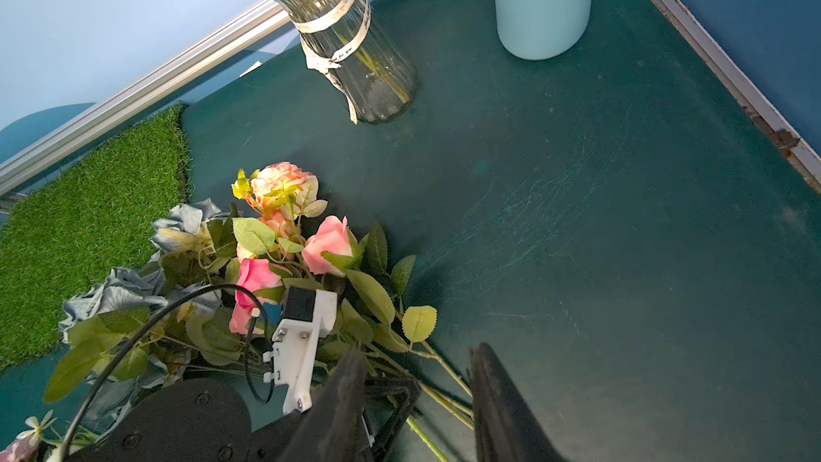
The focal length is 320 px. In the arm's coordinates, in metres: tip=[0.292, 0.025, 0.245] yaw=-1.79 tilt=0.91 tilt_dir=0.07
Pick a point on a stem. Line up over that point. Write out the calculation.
Stem: pixel (441, 455)
Spot straight below the gripper: (503, 348)
Gap right in the image ≈ -0.061 m
Gap up in the image ≈ -0.082 m
Image right, in the arm's axes = (cos(yaw), sin(yaw)) = (cos(-1.79), sin(-1.79)) = (-0.217, -0.976)
Image up, in the arm's axes = (-sin(yaw), cos(yaw)) = (0.976, -0.217)
Move = gap right * image right + gap up * image up = -0.061 * (-0.217, -0.976) + (-0.082) * (0.976, -0.217) = (-0.067, 0.077) m
New position = tip + move = (0.292, 0.025) + (-0.067, 0.077) = (0.225, 0.102) m
Distance to move = sqrt((-0.067)^2 + 0.077^2) = 0.102 m
Lined up before the move (within 0.02 m)? 0.102 >= 0.02, so no
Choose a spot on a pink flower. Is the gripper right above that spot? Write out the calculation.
Pink flower: pixel (332, 239)
Spot straight below the gripper: (503, 348)
Gap right in the image ≈ -0.167 m
Gap up in the image ≈ 0.098 m
Image right, in the arm's axes = (cos(yaw), sin(yaw)) = (cos(-1.79), sin(-1.79)) = (-0.217, -0.976)
Image up, in the arm's axes = (-sin(yaw), cos(yaw)) = (0.976, -0.217)
Move = gap right * image right + gap up * image up = -0.167 * (-0.217, -0.976) + 0.098 * (0.976, -0.217) = (0.132, 0.142) m
New position = tip + move = (0.292, 0.025) + (0.132, 0.142) = (0.424, 0.167) m
Distance to move = sqrt(0.132^2 + 0.142^2) = 0.194 m
Lined up (within 0.02 m)? 0.194 >= 0.02, so no
